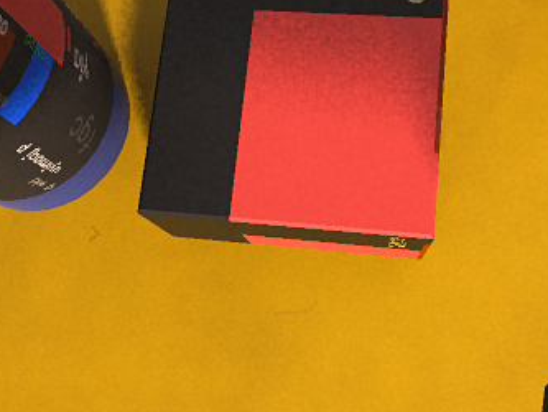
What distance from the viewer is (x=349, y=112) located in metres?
0.167

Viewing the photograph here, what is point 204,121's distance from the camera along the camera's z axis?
17.1 cm

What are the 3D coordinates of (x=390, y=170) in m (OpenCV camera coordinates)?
(0.025, -0.008, 0.164)

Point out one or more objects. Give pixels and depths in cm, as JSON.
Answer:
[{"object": "box", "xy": [300, 96], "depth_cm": 16.9}]

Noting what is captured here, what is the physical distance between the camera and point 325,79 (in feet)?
0.556

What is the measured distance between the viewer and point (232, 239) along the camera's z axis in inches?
7.71

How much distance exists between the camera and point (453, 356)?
0.623 ft

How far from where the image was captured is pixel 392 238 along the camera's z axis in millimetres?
165

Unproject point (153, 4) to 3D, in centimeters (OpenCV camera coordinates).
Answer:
(-3.5, -5.8, 21.7)

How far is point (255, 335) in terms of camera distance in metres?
0.196

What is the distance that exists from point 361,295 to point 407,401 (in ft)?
0.091

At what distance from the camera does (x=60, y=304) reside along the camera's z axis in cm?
20.3
